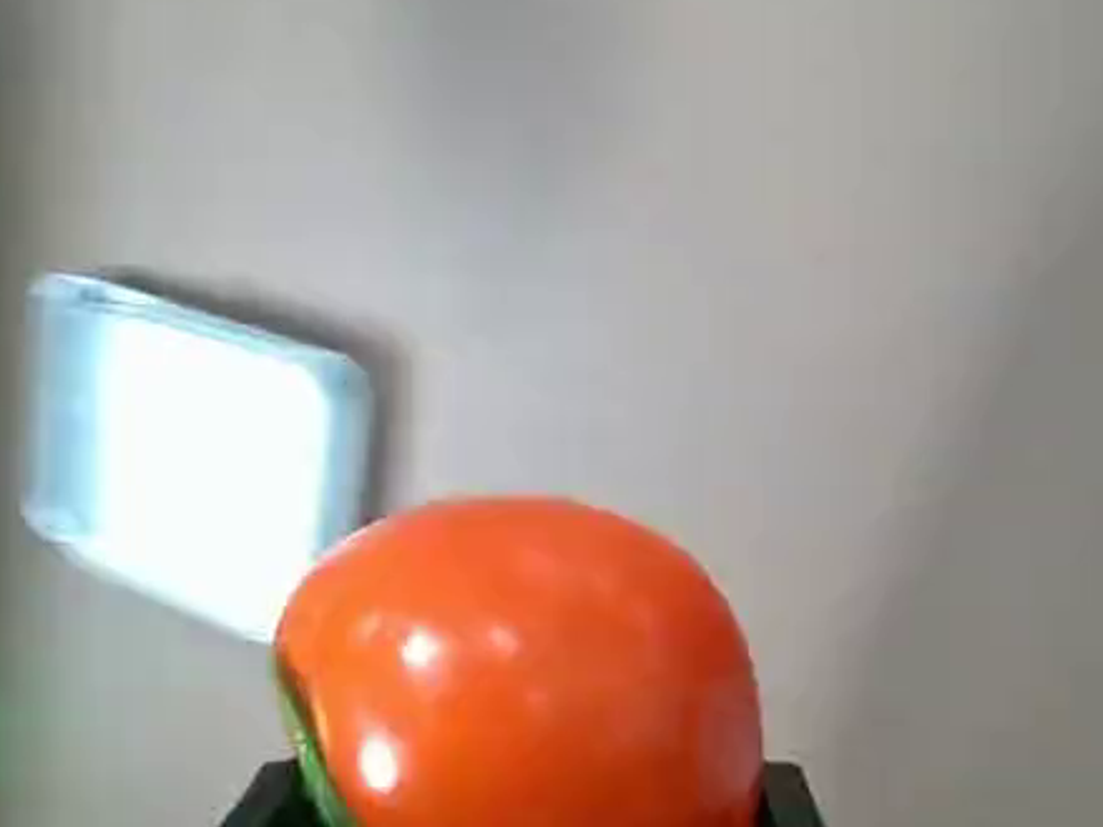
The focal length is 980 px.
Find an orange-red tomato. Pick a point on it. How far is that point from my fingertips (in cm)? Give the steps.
Where the fingertips would meet: at (537, 790), depth ≈ 15.6 cm
Orange-red tomato: at (523, 677), depth ≈ 11.6 cm
Ahead = object depth - fingertip depth = 11.6 - 15.6 = -4.0 cm
Right of the fingertips ≈ 0.1 cm
Down from the fingertips ≈ -2.7 cm
Straight-line distance = √(ahead² + right² + down²) = √((-4.0)² + 0.1² + (-2.7)²) = 4.8 cm
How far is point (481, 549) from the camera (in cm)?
12.8
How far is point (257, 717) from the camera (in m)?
0.521
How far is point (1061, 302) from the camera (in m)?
0.323
